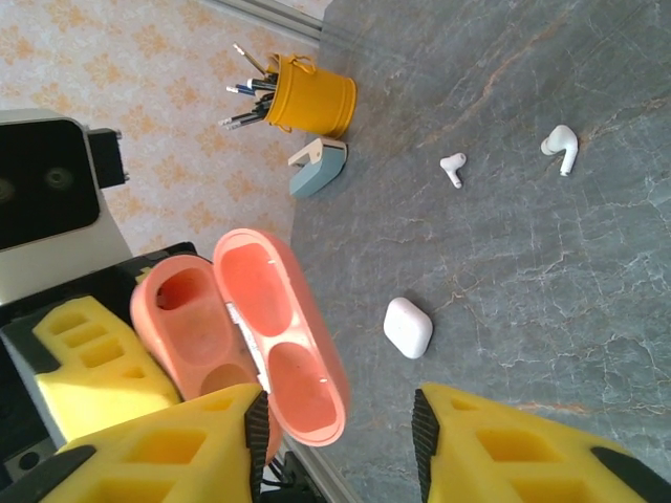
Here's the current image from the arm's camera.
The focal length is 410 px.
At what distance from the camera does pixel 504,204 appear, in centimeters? 31.8 centimeters.
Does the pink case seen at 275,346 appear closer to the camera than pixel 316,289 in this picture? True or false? True
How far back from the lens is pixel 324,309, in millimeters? I'd estimate 587 millimeters.
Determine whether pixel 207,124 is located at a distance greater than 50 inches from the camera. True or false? False
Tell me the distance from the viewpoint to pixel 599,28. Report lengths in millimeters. 267 millimeters.
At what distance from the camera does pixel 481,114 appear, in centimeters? Somewhere near 35.4 centimeters.
